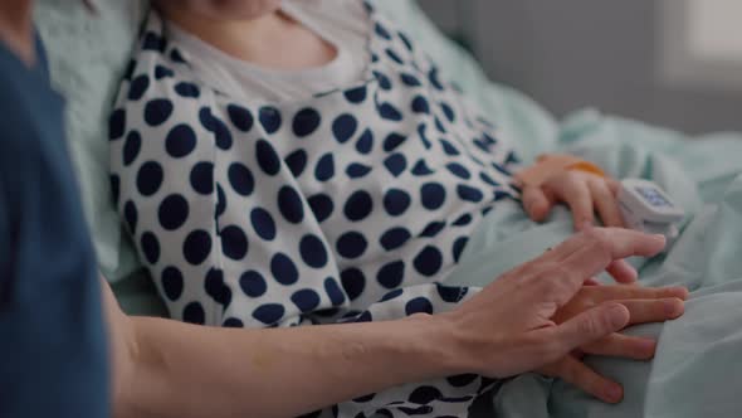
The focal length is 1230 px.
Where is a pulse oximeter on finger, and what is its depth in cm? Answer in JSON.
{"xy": [649, 209], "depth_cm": 91.9}
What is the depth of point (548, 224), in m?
0.960
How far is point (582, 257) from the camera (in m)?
0.847
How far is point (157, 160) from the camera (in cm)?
91.1
